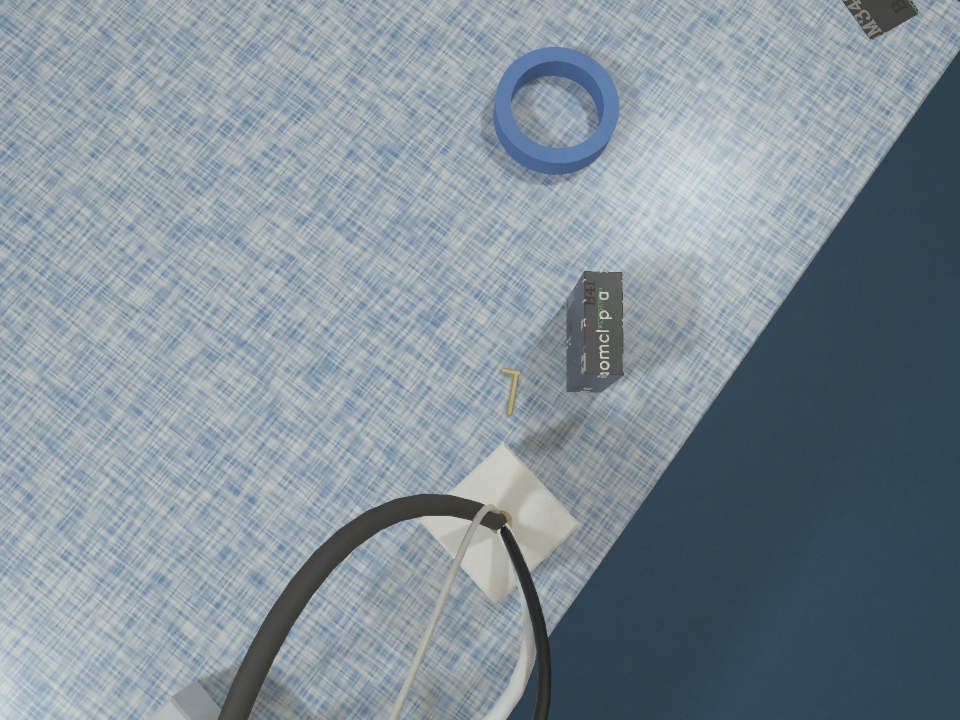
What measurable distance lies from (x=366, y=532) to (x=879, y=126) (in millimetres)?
578

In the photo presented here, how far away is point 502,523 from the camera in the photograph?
56.1 centimetres

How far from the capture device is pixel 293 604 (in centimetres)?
39.3

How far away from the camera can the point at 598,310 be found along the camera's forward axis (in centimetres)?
60.8

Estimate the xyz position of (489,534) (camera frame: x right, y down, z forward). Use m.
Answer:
(0.006, 0.115, 0.569)

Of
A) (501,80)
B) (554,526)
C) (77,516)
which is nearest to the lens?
(554,526)

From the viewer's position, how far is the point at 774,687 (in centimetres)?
125.7

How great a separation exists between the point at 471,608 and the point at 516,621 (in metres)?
0.035

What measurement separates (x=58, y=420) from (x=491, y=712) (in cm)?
40.6

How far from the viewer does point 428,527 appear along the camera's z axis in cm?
56.9

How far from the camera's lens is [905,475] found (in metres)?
1.323

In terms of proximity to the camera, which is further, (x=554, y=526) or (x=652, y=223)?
(x=652, y=223)

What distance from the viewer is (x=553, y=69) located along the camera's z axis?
0.721 m

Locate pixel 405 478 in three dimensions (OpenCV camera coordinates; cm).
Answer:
(-5.7, 9.1, 66.5)

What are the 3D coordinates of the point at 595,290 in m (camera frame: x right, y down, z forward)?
(0.082, -0.049, 0.611)

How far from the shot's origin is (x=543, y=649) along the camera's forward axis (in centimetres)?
47.9

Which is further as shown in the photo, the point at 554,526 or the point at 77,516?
the point at 77,516

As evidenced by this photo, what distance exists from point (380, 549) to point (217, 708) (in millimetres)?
160

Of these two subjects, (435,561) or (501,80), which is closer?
(435,561)

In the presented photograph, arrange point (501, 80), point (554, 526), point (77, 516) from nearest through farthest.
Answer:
1. point (554, 526)
2. point (77, 516)
3. point (501, 80)

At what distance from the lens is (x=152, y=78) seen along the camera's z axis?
714 mm

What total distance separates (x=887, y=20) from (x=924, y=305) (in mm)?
741

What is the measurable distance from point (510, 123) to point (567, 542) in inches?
13.17
